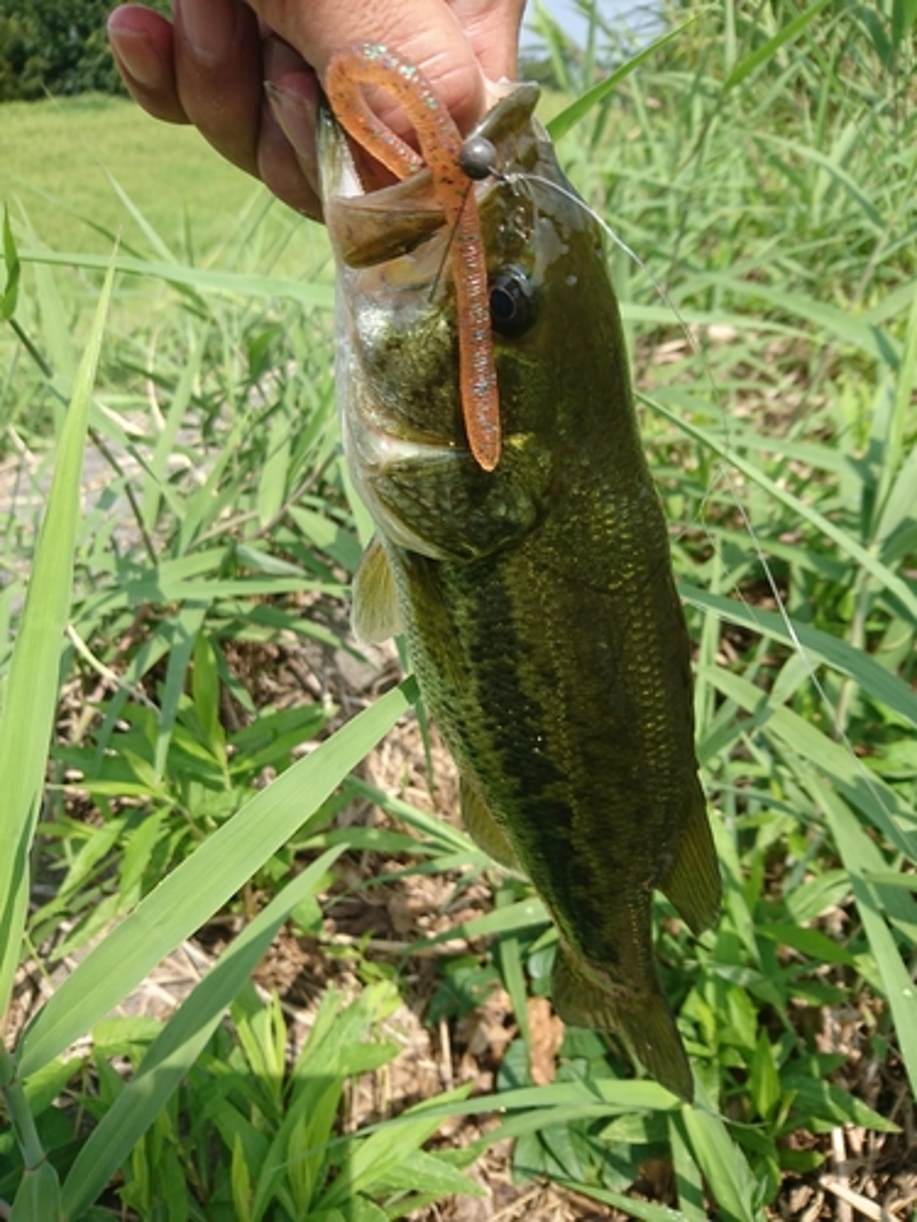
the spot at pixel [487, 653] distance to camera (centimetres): 43.0
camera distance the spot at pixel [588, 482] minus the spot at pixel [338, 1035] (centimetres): -10.3
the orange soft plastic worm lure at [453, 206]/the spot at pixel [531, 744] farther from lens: spot at pixel [531, 744]
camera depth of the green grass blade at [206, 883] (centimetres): 35.7
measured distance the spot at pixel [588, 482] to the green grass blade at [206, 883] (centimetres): 14.6
